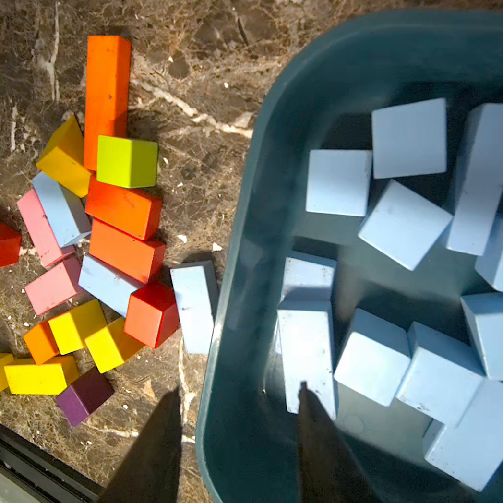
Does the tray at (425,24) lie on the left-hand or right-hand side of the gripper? right
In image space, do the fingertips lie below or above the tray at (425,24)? below
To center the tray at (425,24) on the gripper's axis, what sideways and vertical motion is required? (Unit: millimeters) 64 to the right; 95 up
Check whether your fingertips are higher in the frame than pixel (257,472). yes
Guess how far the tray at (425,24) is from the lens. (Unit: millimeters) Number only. 109
